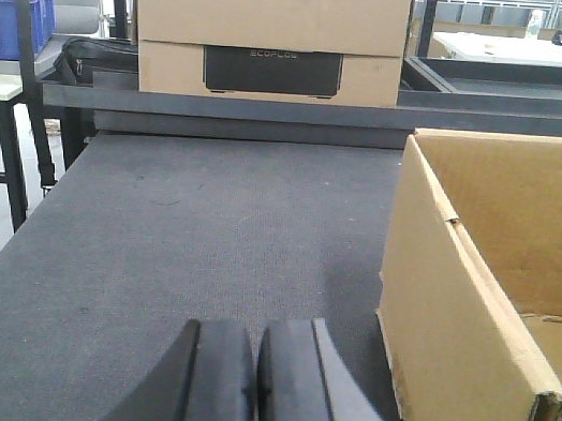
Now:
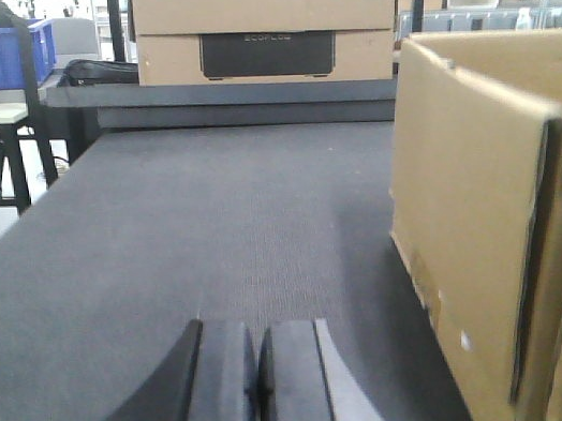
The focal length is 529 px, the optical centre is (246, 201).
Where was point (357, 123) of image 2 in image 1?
[356, 149]
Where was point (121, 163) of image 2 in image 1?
[115, 180]
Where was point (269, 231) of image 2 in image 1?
[258, 294]
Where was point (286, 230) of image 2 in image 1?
[275, 294]
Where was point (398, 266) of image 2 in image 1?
[381, 356]
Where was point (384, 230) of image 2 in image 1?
[371, 305]
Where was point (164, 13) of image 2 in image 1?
[170, 20]
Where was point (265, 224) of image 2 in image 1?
[254, 283]
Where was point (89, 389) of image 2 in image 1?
out of view
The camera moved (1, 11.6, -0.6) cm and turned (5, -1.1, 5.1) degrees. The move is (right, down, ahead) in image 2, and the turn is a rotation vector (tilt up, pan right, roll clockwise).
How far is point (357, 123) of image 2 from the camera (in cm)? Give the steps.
Match in image 1: (356, 149)
Lens distortion: small
Corrected for the turn = (356, 149) rotated by (-5, 1.1, -5.1) degrees = (363, 185)
Parallax in y = 185 - 123 = 62 px
Pixels from centre = 185 - 201 = -16 px
Depth = (focal length × move down - pixels from centre × move ahead) / parallax = (529 × 11.6 - (-16) × (-0.6)) / 62 = (6136.4 - 9.6) / 62 = 6126.8 / 62 = 98.8 cm
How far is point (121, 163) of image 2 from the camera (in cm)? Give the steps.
Match in image 1: (115, 180)
Lens distortion: small
Corrected for the turn = (115, 180) rotated by (-5, 1.1, -5.1) degrees = (126, 237)
Parallax in y = 237 - 163 = 74 px
Pixels from centre = 237 - 201 = 36 px
Depth = (focal length × move down - pixels from centre × move ahead) / parallax = (529 × 11.6 - 36 × (-0.6)) / 74 = (6136.4 - (-21.6)) / 74 = 6158 / 74 = 83.2 cm
